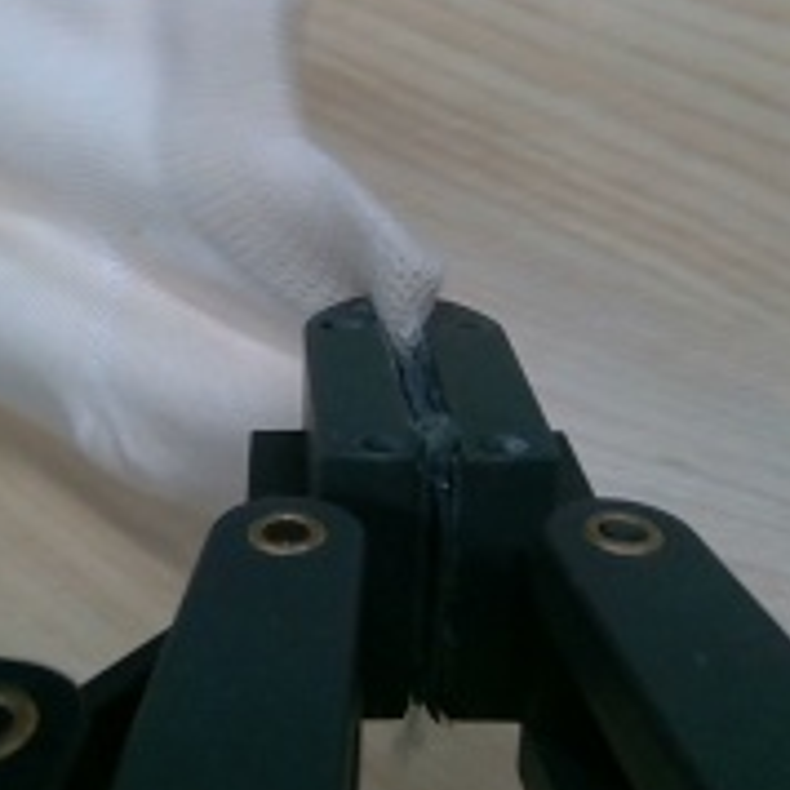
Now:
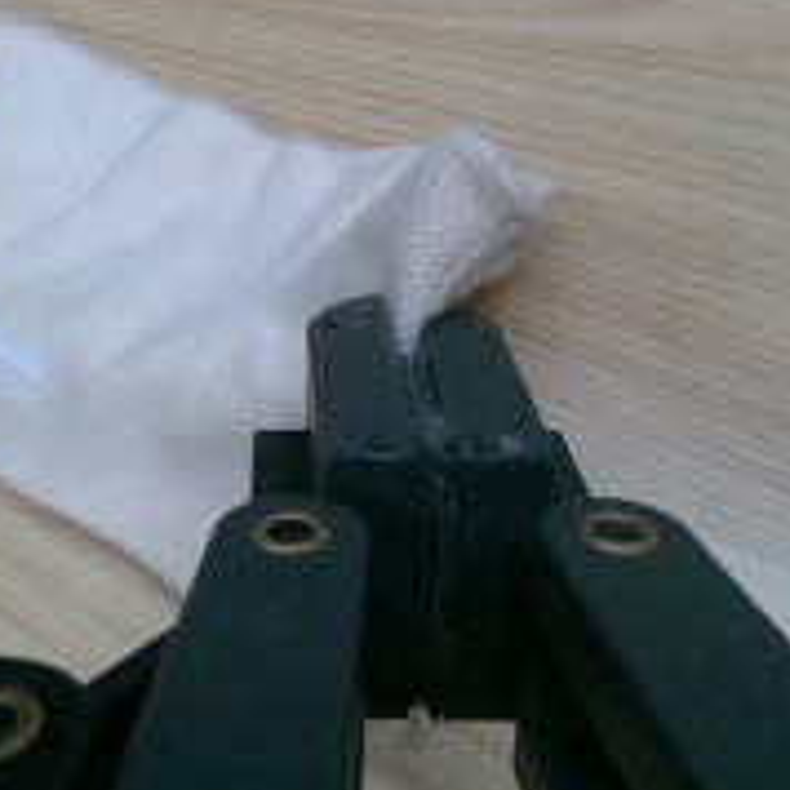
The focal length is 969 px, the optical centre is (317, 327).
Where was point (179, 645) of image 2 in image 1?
on the gripper
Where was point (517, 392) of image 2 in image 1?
on the gripper
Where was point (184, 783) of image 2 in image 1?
on the gripper
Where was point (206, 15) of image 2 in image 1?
out of view
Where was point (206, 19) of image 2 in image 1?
out of view
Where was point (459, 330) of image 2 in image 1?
on the gripper
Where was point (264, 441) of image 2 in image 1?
on the gripper
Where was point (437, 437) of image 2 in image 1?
on the gripper
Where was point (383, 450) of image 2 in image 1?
on the gripper
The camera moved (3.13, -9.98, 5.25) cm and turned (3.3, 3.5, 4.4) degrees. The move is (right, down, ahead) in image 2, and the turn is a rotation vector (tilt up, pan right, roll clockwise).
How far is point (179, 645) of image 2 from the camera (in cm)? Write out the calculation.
Same point in image 1: it moves with the camera, so can't triangulate
Depth ≈ 6.0 cm
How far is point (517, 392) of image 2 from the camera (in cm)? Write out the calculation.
Same point in image 1: it moves with the camera, so can't triangulate
Depth ≈ 8.7 cm
